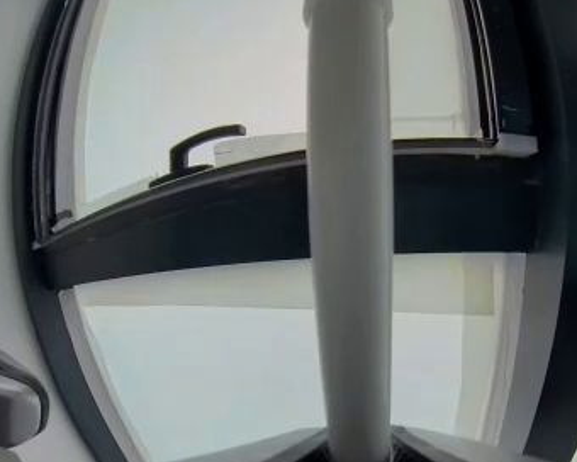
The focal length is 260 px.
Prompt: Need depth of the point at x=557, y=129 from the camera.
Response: around 5.3 inches

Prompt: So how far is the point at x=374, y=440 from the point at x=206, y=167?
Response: around 14.1 inches

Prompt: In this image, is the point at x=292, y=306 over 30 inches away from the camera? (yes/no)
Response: no

